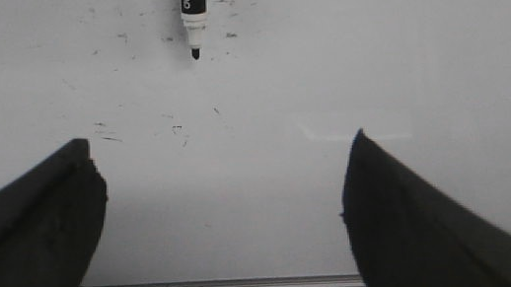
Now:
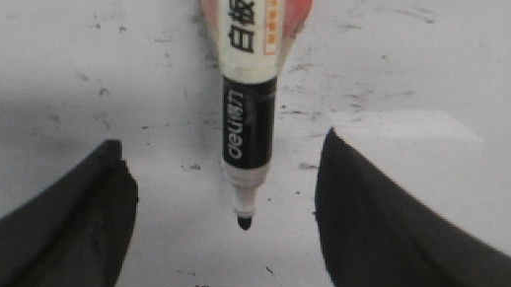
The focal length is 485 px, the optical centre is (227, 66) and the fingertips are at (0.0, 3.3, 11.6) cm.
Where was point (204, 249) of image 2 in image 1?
[177, 97]
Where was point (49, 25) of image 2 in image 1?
out of view
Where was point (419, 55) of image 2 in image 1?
out of view
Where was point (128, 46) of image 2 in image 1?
out of view
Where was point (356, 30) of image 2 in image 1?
out of view
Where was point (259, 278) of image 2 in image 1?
[211, 118]
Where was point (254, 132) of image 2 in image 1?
out of view
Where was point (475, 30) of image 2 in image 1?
out of view
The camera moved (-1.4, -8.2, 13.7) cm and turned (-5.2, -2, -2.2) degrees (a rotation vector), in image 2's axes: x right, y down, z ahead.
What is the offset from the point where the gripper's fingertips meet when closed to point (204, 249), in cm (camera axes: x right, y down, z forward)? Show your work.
Same point in image 1: (177, 97)
Lens distortion: small
Without the rotation = (177, 97) rotated by (5.2, 2, 2.2) degrees = (194, 51)
Disparity in y = 51 − 249 = -198 px
Pixels from centre = 51 − 66 = -15 px
Depth = (focal length × move down − pixels from centre × move ahead) ÷ disparity = (485 × (-8.2) − (-15) × 13.7) ÷ (-198) = (-3977 − (-205.5)) ÷ (-198) = -3771.5 ÷ (-198) = 19.0 cm
Right of the camera = (x − centre x) × depth ÷ focal length = (204 − 227) × 19.0 ÷ 485 = -0.9 cm
Down from the camera = (y − centre y) × depth ÷ focal length = (249 − 66) × 19.0 ÷ 485 = 7.2 cm
From the fingertips = (right, down, depth) − fingertips = (-0.9, 7.2, 19.0) − (0.0, 3.3, 11.6) = (-0.9, 3.9, 7.4) cm
Is that point where the fingertips would close? no
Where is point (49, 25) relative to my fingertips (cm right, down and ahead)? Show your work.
Same point in image 1: out of view, so can't triangulate
Estimated depth ≈ 14.4 cm
Right of the camera = (x − centre x) × depth ÷ focal length = (49 − 227) × 14.4 ÷ 485 = -5.3 cm
Down from the camera = (y − centre y) × depth ÷ focal length = (25 − 66) × 14.4 ÷ 485 = -1.2 cm
From the fingertips = (right, down, depth) − fingertips = (-5.3, -1.2, 14.4) − (0.0, 3.3, 11.6) = (-5.3, -4.5, 2.8) cm
Is that point where the fingertips would close? no
